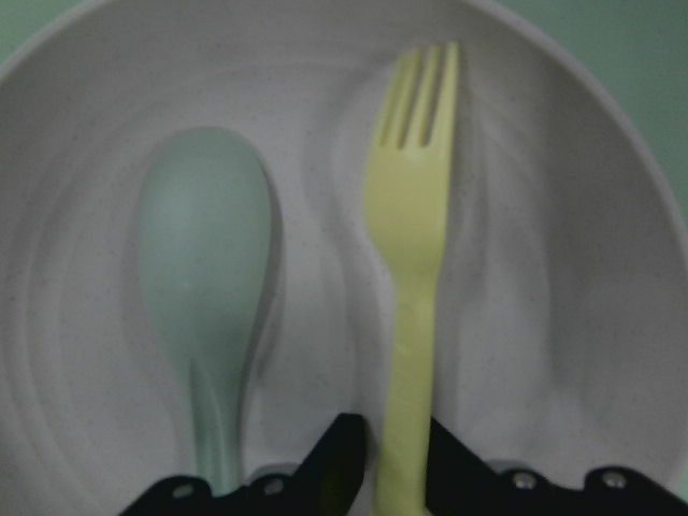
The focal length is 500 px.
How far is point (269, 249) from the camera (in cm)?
14.1
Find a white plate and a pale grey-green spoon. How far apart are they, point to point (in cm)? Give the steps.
White plate: pixel (559, 321), depth ≈ 14.0 cm
Pale grey-green spoon: pixel (204, 237), depth ≈ 12.5 cm
Offset in the image plane ≈ 9.8 cm
Depth offset = 14.0 - 12.5 = 1.5 cm
Total distance = √(offset in the image plane² + depth offset²) = √(9.8² + 1.5²) = 9.9 cm
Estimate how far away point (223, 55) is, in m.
0.123
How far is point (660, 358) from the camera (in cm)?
12.3
